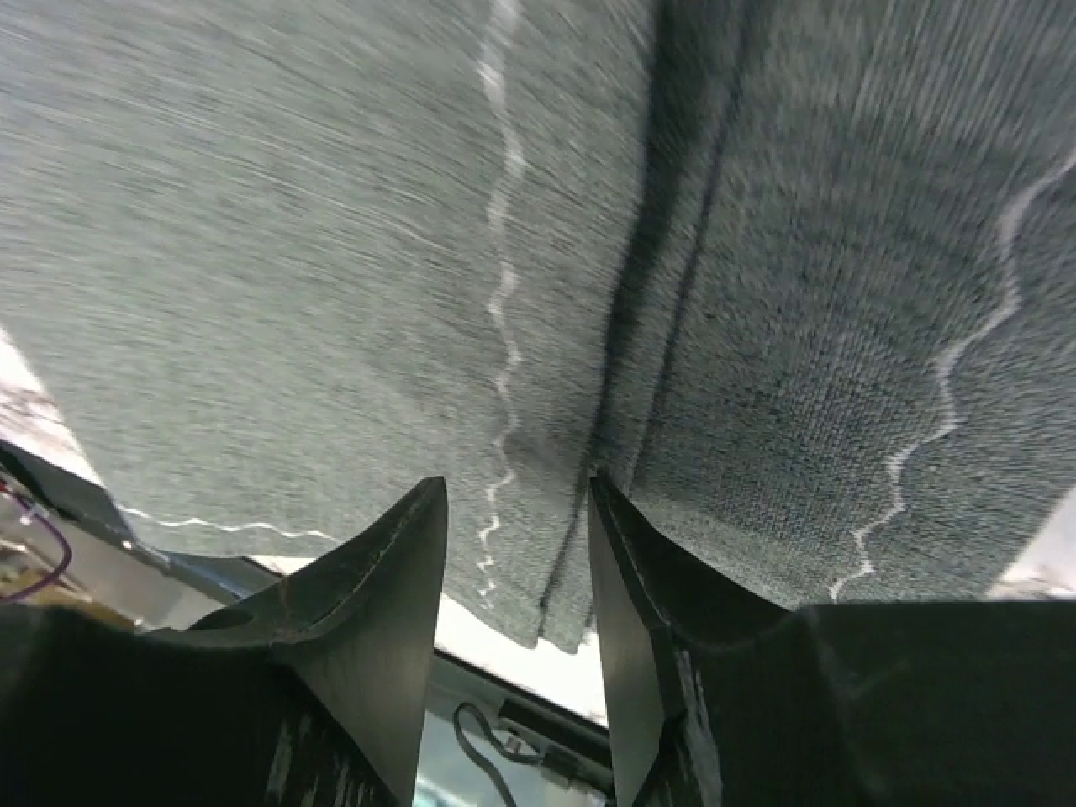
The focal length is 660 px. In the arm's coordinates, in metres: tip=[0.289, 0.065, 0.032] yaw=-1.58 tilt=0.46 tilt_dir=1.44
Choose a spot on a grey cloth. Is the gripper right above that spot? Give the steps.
Grey cloth: at (770, 269)
Going straight down, the gripper lands at: (541, 452)
Offset right in the picture ≈ 0.038 m
Offset up in the picture ≈ 0.063 m
Picture right, in the arm's axes = (cos(yaw), sin(yaw)) = (cos(-1.58), sin(-1.58)) = (-0.009, -1.000)
Picture up, in the arm's axes = (-sin(yaw), cos(yaw)) = (1.000, -0.009)
Move = offset right × picture right + offset up × picture up = 0.038 × (-0.009, -1.000) + 0.063 × (1.000, -0.009) = (0.063, -0.039) m
Target = tip + move = (0.289, 0.065) + (0.063, -0.039) = (0.352, 0.026) m
Distance to move = √(0.063² + (-0.039)²) = 0.074 m
Lined up (within 0.02 m)? 0.074 ≥ 0.02, so no
